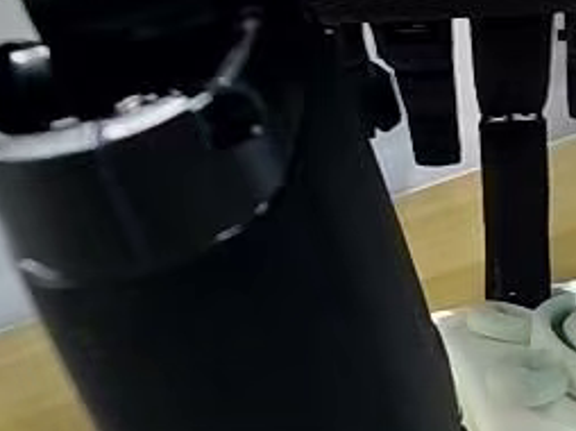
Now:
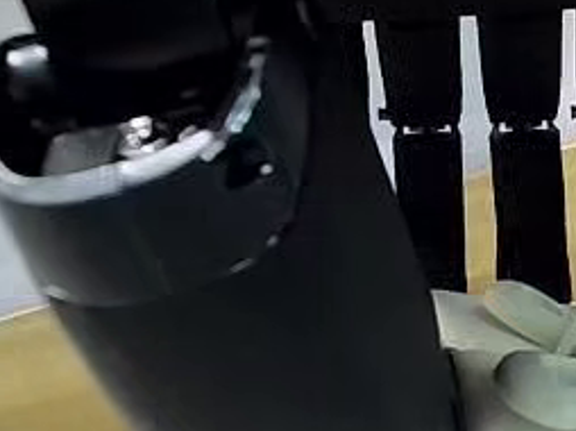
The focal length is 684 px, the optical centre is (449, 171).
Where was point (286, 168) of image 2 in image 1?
on the gripper
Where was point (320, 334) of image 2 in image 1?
on the gripper
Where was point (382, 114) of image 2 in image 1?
hidden
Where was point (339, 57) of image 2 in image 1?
on the gripper
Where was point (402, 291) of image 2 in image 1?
on the gripper
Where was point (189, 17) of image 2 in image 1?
on the gripper
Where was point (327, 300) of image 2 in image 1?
on the gripper
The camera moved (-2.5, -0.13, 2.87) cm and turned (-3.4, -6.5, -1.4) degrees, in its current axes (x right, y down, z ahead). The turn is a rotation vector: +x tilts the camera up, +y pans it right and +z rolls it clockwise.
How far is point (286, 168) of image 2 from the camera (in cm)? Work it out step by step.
Same point in image 1: it moves with the camera, so can't triangulate
Depth by eye ≈ 5.7 cm
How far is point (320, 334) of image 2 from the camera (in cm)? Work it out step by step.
Same point in image 1: it moves with the camera, so can't triangulate
Depth by eye ≈ 6.2 cm
